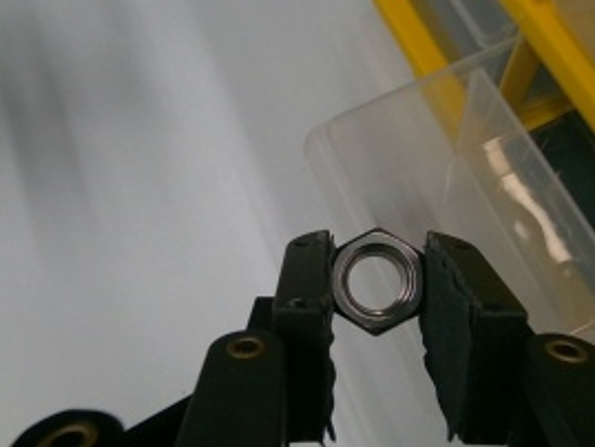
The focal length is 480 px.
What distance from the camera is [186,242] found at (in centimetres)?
30.1

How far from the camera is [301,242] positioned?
0.113 metres

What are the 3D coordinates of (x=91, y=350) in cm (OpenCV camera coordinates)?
(-12.0, 7.5, 28.8)

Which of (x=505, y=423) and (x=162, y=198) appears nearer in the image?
(x=505, y=423)

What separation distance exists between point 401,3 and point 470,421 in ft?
0.948

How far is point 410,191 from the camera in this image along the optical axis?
0.287 meters

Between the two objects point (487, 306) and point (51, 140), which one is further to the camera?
point (51, 140)

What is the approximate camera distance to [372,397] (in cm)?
25.2

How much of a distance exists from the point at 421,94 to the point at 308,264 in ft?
0.434

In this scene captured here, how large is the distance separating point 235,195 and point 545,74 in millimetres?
185

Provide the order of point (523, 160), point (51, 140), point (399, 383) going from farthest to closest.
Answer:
point (51, 140)
point (399, 383)
point (523, 160)

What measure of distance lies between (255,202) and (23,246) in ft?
0.503

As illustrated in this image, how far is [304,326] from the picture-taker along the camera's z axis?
77 millimetres

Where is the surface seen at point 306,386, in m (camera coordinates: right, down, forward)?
(0.002, 0.026, 0.078)

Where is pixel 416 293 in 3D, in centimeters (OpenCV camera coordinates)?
(2.7, 1.6, 10.7)

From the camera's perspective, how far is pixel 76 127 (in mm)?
344

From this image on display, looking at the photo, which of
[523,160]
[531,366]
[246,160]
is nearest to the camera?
[531,366]

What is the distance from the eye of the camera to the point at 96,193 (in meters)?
0.324

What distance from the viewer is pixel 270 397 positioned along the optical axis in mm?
61

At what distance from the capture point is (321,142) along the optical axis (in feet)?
0.631

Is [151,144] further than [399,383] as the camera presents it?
Yes

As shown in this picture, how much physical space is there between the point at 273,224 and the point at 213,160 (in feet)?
0.202

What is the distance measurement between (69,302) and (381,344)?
19.0 centimetres
